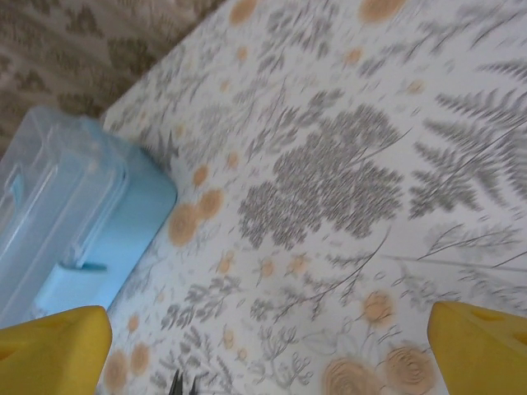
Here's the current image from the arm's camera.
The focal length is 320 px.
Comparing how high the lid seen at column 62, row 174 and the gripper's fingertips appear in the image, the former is higher.
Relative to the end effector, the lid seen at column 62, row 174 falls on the left.
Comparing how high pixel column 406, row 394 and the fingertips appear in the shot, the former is lower.
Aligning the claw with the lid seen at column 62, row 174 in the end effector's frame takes 174 millimetres left and 26 millimetres down.
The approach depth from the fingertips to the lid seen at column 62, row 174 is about 188 millimetres.
